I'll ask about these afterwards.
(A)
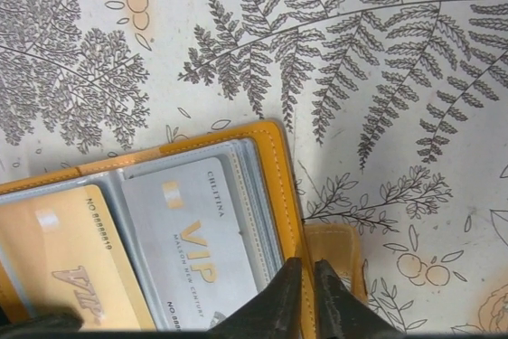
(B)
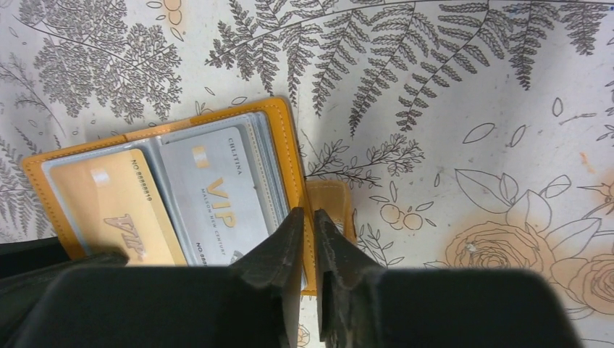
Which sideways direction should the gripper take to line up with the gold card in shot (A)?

left

